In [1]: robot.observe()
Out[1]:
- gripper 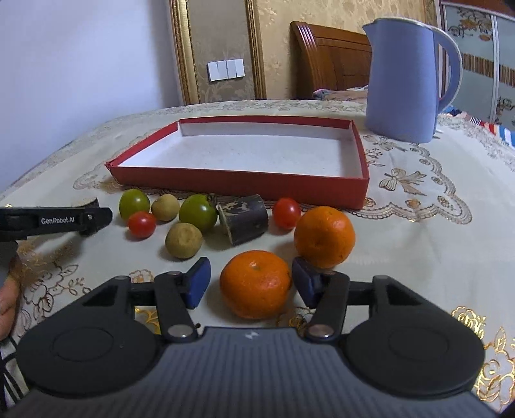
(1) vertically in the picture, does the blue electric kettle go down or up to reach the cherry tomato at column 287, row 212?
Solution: Down
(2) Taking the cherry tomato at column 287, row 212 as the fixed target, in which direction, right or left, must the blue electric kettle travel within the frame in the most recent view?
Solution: Left
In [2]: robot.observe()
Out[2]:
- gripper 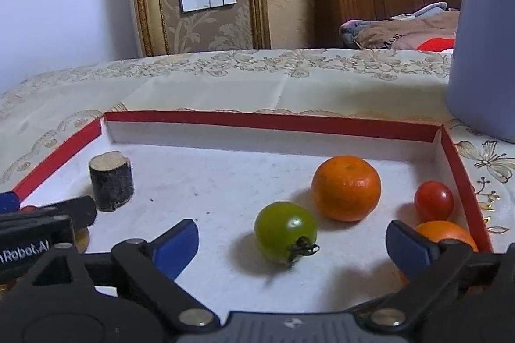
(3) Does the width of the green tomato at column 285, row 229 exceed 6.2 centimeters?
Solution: No
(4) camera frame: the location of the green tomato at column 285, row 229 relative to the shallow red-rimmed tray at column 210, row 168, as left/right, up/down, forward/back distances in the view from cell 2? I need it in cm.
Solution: Right 6.3 centimeters; down 2.4 centimeters; back 9.5 centimeters
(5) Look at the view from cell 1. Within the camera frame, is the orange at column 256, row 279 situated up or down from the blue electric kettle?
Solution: Down
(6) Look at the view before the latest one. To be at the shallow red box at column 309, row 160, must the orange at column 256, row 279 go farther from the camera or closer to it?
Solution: Farther
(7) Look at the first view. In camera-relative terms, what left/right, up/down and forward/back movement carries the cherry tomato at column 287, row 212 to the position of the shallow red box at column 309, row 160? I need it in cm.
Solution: Right 4.8 centimeters; up 6.3 centimeters; forward 10.8 centimeters
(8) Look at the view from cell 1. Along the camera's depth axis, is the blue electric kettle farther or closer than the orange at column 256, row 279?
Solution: Farther
